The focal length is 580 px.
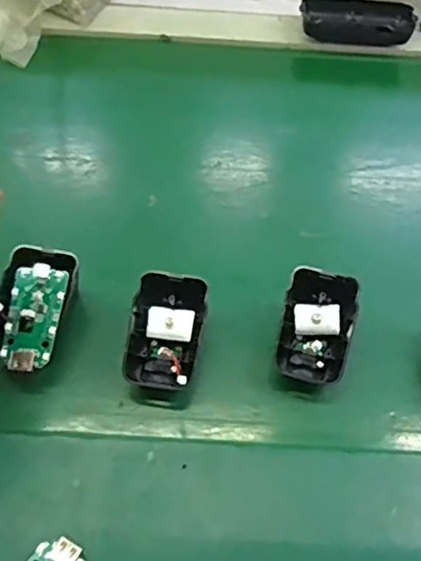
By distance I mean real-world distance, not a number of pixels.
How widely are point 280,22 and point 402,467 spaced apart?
452mm

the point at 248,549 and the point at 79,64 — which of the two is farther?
the point at 79,64

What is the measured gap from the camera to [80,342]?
376 millimetres

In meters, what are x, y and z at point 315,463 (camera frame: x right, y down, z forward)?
(0.060, 0.105, 0.330)

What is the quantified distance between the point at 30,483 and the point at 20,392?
0.056m

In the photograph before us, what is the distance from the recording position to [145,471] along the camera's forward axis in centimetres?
32.2

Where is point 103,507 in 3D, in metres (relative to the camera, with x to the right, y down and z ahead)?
(-0.057, 0.121, 0.312)

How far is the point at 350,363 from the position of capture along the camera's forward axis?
0.373m

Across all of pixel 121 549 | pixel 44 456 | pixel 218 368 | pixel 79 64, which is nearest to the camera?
pixel 121 549

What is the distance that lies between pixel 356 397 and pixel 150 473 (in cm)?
13.3

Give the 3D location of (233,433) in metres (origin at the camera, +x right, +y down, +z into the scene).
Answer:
(0.014, 0.089, 0.337)

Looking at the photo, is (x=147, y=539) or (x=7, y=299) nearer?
(x=147, y=539)

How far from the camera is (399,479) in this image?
0.325m

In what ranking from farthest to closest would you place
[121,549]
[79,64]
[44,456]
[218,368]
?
[79,64]
[218,368]
[44,456]
[121,549]

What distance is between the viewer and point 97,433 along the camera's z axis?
0.339 m

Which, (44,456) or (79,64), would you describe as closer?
(44,456)

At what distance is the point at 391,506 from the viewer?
315 mm

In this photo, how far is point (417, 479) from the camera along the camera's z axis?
0.325 meters

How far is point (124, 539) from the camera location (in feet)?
0.986

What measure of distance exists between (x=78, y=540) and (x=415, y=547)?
17.5 cm

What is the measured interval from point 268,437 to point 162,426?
0.062m

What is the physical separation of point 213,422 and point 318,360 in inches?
2.97

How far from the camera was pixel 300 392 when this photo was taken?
0.357 m
